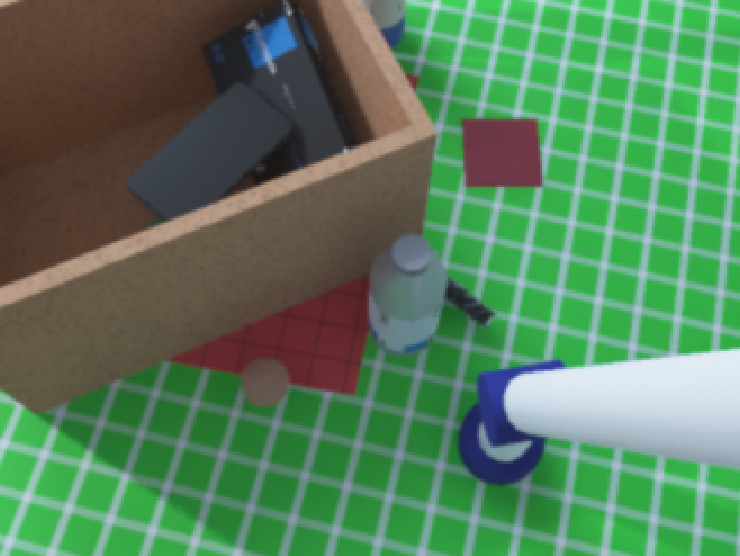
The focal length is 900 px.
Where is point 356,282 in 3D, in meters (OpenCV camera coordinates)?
(-0.013, 0.004, 0.854)

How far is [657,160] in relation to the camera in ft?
2.980

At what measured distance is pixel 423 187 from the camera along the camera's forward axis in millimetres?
739

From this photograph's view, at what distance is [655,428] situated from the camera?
35.3 cm

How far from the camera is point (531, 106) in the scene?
3.055ft

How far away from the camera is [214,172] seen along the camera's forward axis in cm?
75.1

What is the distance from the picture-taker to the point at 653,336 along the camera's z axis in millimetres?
837

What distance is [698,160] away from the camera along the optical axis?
2.982 ft

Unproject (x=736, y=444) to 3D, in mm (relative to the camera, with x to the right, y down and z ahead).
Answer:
(117, 53, 286)

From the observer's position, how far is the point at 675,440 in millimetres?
337

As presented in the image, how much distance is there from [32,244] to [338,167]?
1.216 ft

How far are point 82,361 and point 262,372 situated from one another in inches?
5.84

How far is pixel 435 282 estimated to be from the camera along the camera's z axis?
0.713 metres

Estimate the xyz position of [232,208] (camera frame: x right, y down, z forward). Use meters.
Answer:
(-0.098, -0.050, 0.638)
